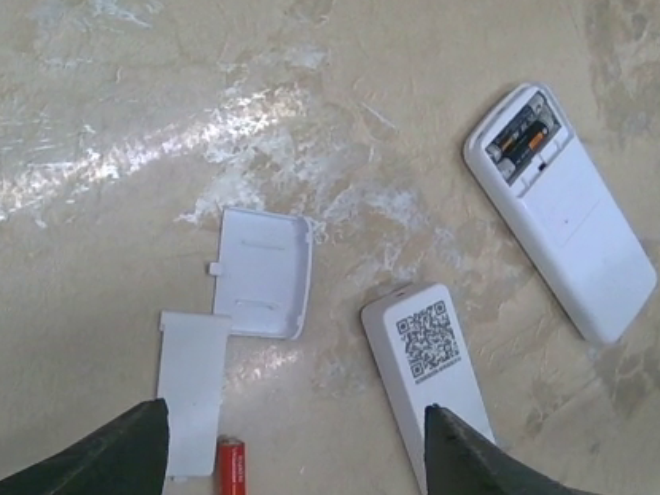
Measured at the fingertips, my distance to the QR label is 12 centimetres.
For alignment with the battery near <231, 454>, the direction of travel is left.
